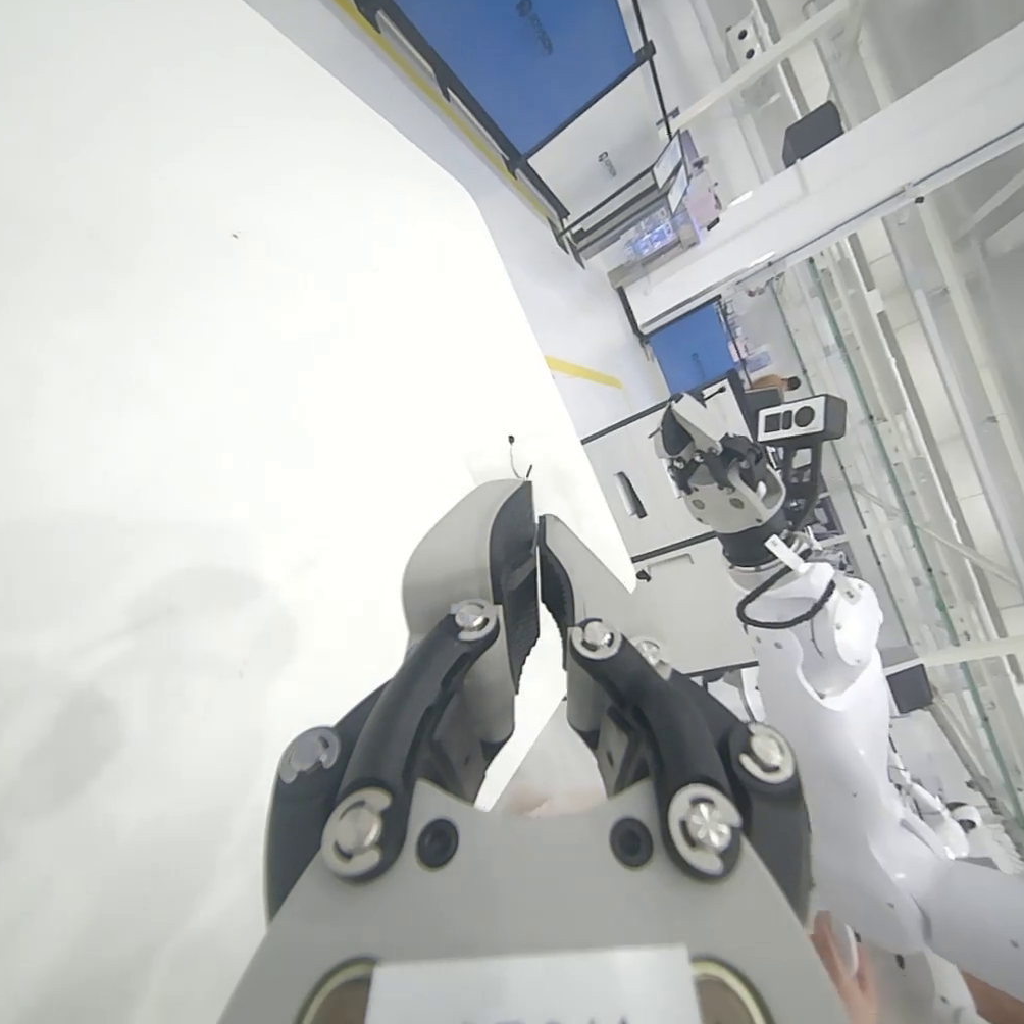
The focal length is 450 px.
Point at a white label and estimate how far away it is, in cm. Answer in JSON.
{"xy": [608, 984], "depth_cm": 4.5}
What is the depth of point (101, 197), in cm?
19.3
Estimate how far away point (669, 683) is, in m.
0.079
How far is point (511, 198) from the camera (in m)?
2.460
